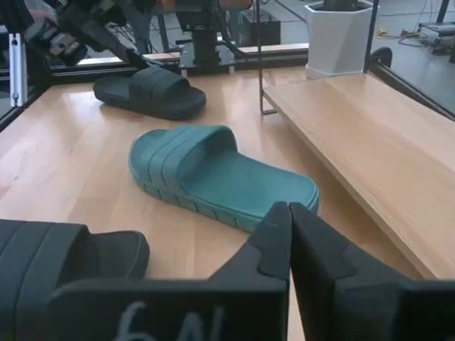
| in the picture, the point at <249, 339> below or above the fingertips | below |
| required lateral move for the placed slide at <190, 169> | left |
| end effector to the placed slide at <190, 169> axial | 23 cm |
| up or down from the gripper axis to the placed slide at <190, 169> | down |
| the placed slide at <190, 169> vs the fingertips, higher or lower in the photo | higher |
